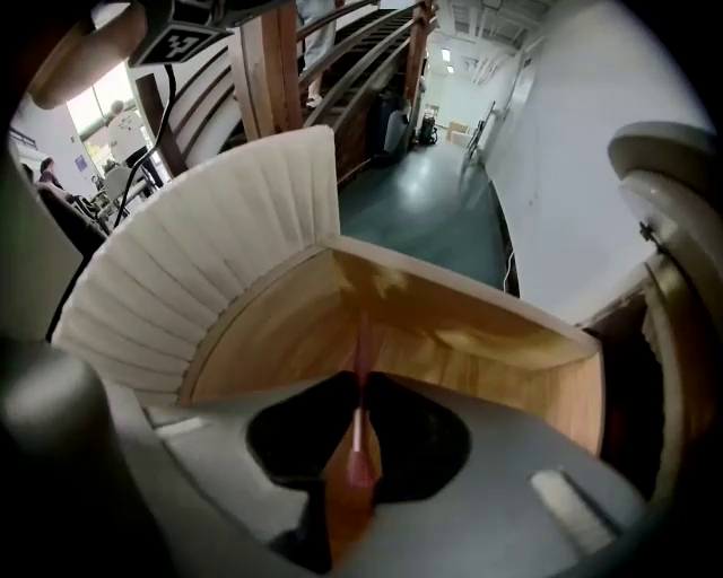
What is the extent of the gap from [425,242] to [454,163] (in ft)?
6.872

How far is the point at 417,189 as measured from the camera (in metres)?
1.450

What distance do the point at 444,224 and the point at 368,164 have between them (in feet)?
3.278

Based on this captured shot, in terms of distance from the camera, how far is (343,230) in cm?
108.8

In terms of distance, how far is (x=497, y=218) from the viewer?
136.5 cm

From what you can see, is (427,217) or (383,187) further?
(383,187)

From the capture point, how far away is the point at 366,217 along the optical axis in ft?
3.841

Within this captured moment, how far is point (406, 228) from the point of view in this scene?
3.756ft

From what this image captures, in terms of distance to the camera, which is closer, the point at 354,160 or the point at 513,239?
the point at 513,239

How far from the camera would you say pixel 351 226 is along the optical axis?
3.658ft

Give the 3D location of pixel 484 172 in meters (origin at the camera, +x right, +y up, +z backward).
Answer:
(1.956, 1.863, -2.094)

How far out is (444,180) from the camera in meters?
1.650

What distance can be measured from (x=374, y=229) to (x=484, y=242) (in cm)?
87.5

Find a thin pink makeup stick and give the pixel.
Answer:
[363,338]

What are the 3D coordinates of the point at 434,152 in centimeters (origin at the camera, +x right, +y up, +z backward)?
(114.4, 215.7, -219.6)

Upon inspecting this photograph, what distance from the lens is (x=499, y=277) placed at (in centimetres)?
97.7

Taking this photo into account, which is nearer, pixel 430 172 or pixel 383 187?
pixel 383 187

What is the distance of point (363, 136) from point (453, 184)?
1.124 metres
